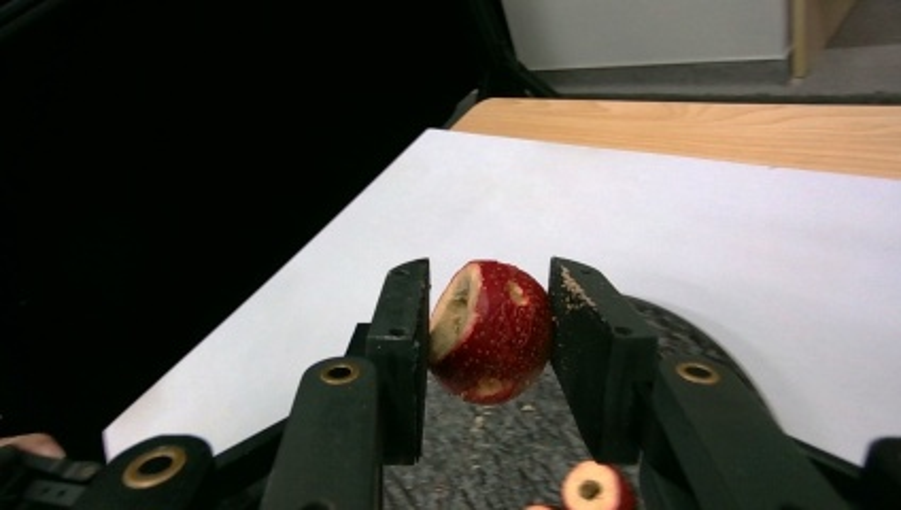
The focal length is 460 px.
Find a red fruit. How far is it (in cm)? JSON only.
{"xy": [491, 324], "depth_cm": 8.8}
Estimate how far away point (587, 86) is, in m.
1.476
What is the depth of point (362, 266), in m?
0.461
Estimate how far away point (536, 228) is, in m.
0.383
